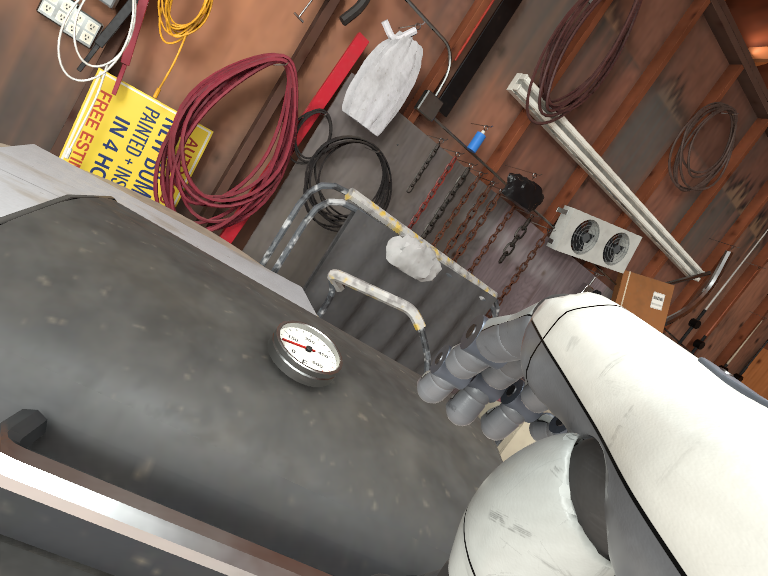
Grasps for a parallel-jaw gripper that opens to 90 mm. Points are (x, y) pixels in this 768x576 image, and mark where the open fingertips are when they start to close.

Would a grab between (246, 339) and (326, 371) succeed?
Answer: No

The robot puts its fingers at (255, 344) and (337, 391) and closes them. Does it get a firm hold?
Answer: Yes

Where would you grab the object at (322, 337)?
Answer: [[261, 332], [339, 386]]

